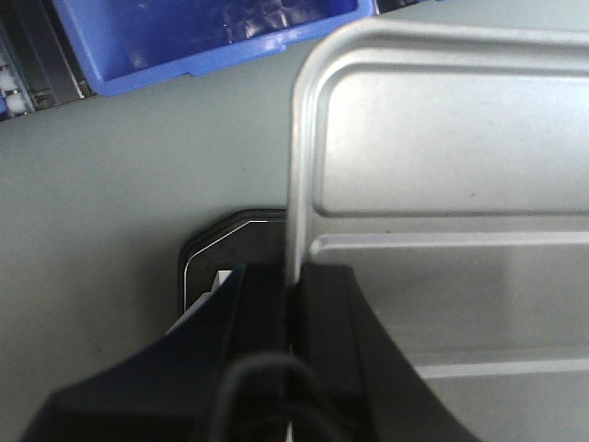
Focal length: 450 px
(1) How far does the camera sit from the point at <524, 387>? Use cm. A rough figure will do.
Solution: 17 cm
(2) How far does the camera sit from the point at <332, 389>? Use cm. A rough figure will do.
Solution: 7 cm
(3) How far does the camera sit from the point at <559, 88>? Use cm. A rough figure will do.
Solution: 14 cm
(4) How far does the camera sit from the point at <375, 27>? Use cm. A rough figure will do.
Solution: 11 cm
